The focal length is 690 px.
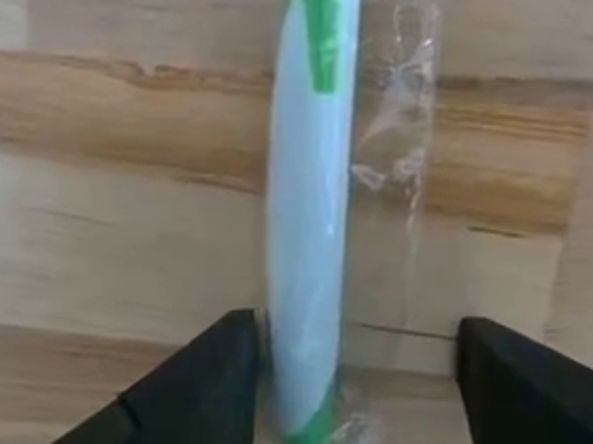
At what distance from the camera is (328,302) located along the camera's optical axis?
10.1 cm

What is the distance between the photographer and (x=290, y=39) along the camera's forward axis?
9.3 centimetres

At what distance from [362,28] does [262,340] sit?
4.9 cm

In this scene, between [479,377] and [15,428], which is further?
[15,428]

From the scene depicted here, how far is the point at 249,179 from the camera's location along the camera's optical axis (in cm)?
10.6

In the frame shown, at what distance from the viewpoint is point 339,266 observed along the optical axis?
10.1 centimetres

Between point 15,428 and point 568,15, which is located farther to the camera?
point 15,428

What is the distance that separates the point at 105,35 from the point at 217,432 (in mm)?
60

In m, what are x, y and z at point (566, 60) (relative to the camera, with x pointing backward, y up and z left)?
(-0.099, 0.023, -0.039)

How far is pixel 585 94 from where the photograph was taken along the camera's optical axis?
3.95 inches

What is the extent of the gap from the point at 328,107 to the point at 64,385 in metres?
0.065

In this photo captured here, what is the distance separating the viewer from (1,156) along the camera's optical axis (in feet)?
0.349

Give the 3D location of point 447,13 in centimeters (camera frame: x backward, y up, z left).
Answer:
(-9.7, 2.9, -2.1)

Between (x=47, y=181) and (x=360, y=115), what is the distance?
0.049 m

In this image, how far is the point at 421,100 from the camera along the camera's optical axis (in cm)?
10.0

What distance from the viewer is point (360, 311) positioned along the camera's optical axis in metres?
0.109

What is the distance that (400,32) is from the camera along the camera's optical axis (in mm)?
98

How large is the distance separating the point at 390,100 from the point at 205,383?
4.8 centimetres

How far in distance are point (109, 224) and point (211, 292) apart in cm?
1.9

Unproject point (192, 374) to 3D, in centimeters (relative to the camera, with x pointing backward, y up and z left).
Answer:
(-8.3, -1.8, 1.3)
